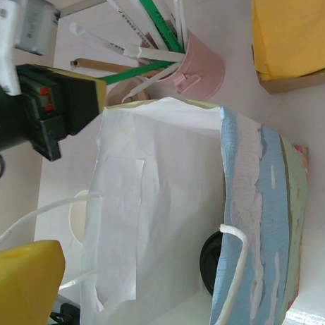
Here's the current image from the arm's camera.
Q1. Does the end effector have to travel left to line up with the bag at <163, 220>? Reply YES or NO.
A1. YES

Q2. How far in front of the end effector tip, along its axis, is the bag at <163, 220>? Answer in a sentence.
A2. Only counting the approach direction, the bag at <163, 220> is forward of the fingertip plane by 0.169 m.

